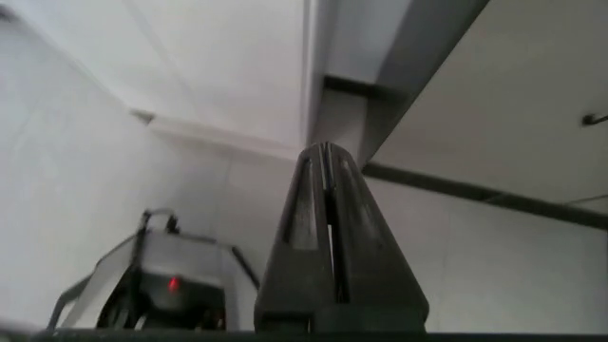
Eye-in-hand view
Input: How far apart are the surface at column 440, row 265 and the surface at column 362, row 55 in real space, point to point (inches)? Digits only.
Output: 29.2
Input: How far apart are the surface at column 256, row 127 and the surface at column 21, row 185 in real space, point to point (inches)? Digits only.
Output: 35.1
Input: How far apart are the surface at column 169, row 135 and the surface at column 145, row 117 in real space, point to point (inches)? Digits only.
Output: 3.8
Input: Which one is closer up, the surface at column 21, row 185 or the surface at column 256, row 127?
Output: surface at column 256, row 127
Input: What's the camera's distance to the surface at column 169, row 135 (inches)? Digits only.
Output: 44.7
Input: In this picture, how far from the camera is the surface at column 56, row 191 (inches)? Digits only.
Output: 43.0
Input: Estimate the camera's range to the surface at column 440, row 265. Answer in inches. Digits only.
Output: 41.5
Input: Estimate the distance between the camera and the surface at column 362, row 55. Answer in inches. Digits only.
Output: 38.7
